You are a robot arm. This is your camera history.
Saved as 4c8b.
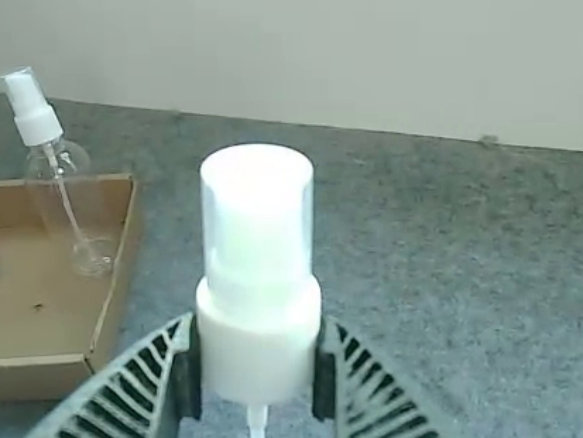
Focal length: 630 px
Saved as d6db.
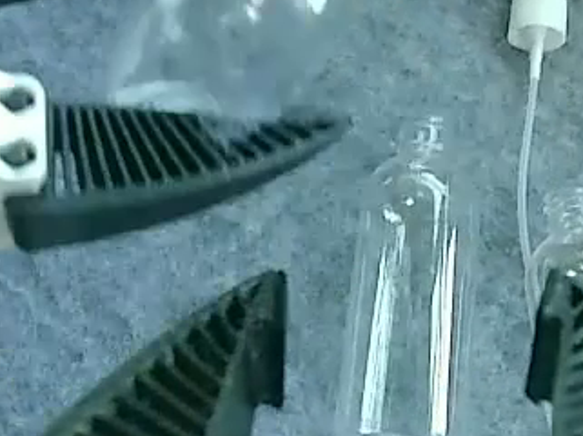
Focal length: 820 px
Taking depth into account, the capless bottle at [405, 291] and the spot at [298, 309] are 0.039 metres apart.
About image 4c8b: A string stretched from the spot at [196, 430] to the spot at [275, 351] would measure 0.252 metres.
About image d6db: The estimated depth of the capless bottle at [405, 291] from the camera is 0.293 metres.
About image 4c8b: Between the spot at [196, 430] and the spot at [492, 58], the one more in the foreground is the spot at [196, 430].
